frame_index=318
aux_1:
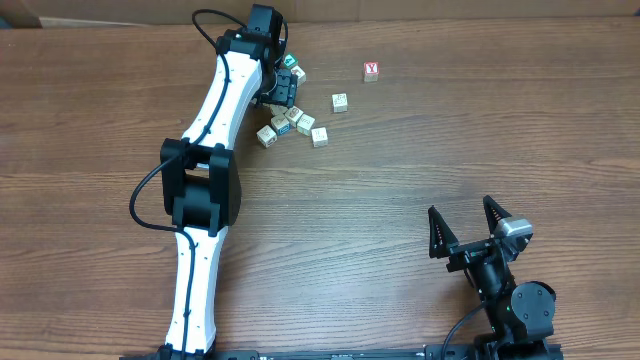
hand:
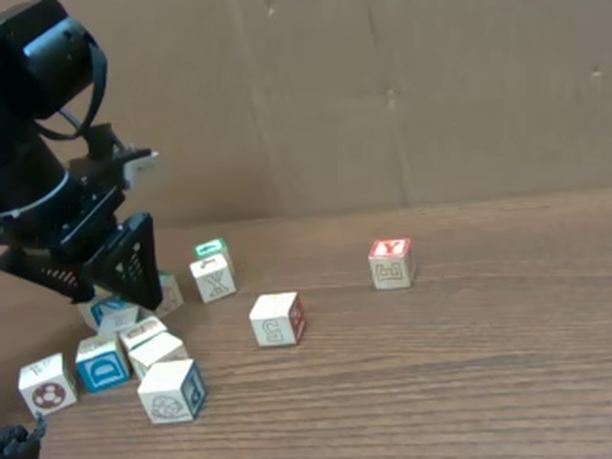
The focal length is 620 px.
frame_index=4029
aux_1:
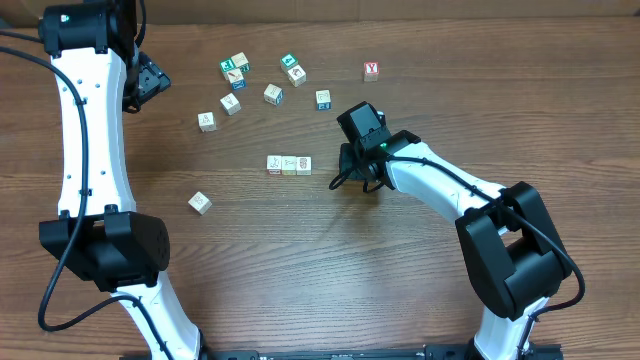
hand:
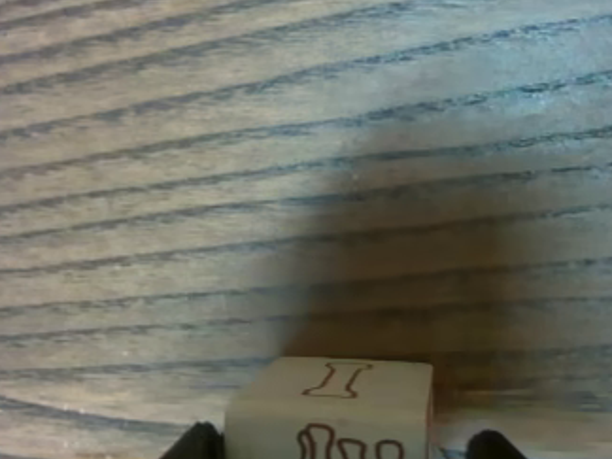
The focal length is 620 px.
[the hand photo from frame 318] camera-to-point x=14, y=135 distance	42 centimetres
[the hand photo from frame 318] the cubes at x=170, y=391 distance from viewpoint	40 centimetres
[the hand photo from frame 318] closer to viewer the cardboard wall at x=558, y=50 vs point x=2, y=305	The cardboard wall at x=558, y=50
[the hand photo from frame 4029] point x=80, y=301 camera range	13 centimetres
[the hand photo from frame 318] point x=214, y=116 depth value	69 centimetres
